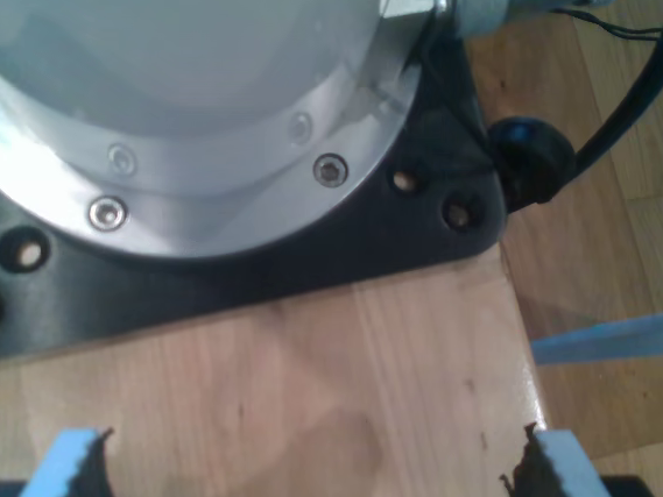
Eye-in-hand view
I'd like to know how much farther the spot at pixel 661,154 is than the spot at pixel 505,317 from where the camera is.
85.6 centimeters

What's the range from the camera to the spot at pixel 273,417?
18.0 centimeters

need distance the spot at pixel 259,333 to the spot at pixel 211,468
3.5 centimeters

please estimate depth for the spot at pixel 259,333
18.4 centimeters

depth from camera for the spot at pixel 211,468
17.6 centimeters

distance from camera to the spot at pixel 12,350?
17.2 centimeters

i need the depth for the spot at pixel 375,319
18.8 centimeters

